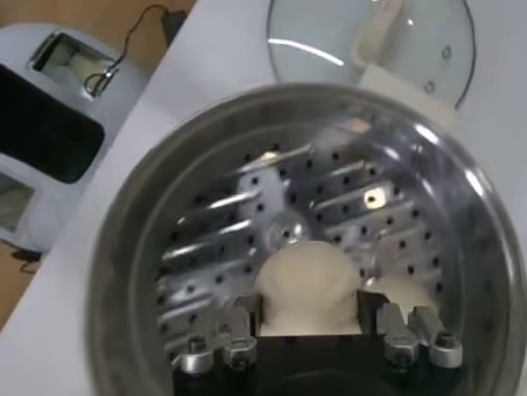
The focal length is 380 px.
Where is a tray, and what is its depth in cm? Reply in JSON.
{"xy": [222, 233], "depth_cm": 32.5}
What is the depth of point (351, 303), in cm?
22.1
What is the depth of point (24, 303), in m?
0.435
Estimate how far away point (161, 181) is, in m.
0.287
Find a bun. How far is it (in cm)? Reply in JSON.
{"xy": [304, 281], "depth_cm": 22.1}
